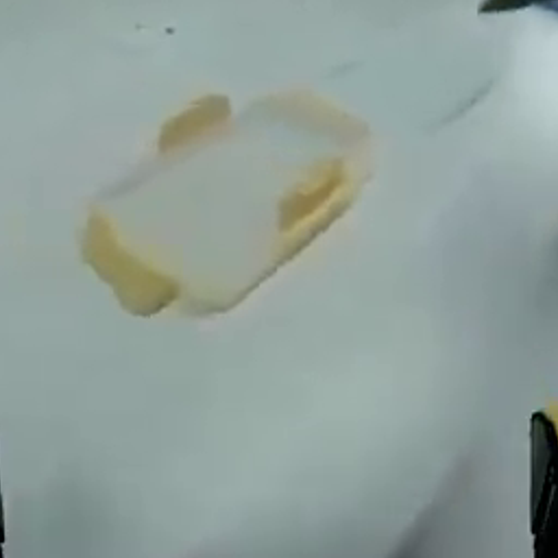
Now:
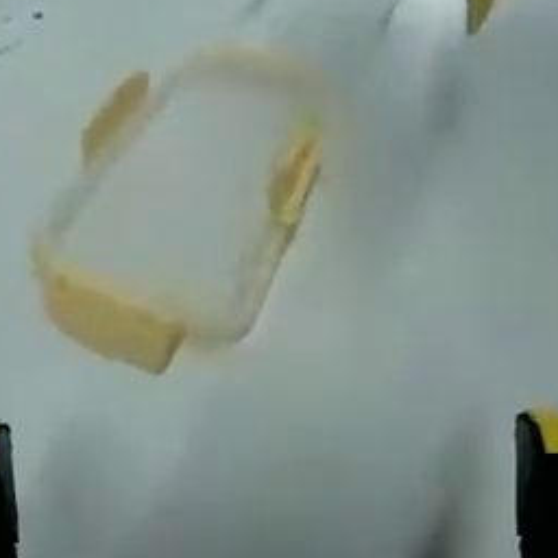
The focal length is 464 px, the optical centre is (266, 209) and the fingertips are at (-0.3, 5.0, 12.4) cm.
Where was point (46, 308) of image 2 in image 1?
[82, 245]
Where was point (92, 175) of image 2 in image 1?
[160, 163]
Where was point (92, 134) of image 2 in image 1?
[170, 131]
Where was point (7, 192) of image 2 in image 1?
[90, 157]
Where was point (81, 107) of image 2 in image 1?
[167, 109]
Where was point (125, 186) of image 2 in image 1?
[179, 179]
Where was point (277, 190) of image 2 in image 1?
[291, 212]
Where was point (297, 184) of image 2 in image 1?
[314, 211]
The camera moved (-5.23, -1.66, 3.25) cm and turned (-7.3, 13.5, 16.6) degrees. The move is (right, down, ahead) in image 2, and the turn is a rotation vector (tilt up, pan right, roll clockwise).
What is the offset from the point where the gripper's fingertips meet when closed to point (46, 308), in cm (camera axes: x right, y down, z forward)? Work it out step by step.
Match in image 1: (82, 245)
Lens distortion: too large to triangulate
Estimated depth: about 18.2 cm
Right of the camera: about -9.5 cm
Down from the camera: about 4.3 cm
Offset = (right, down, depth) - fingertips = (-9.5, 4.3, 18.2) - (-0.3, 5.0, 12.4) = (-9.2, -0.7, 5.8) cm
Between the fingers? no
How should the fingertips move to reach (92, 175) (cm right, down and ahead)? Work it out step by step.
Match in image 1: (160, 163)
Lens distortion: too large to triangulate
Estimated depth: about 23.2 cm
Right of the camera: about -9.1 cm
Down from the camera: about -1.8 cm
Offset = (right, down, depth) - fingertips = (-9.1, -1.8, 23.2) - (-0.3, 5.0, 12.4) = (-8.8, -6.8, 10.8) cm
Between the fingers? no
